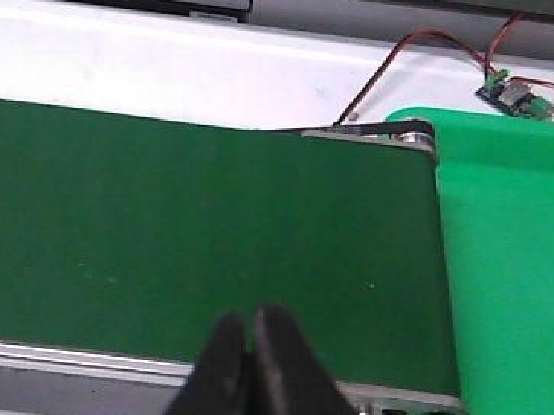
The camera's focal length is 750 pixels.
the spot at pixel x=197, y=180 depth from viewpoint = 40 cm
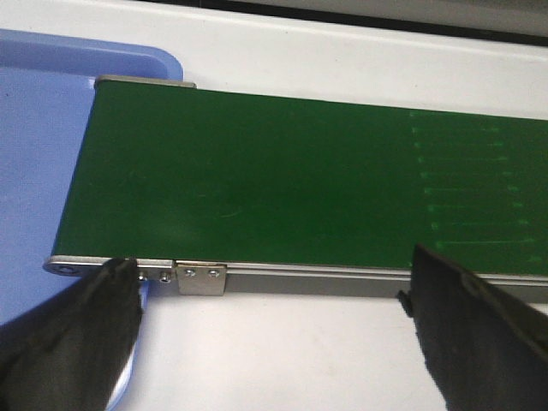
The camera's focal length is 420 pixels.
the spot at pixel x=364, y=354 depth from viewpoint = 32 cm
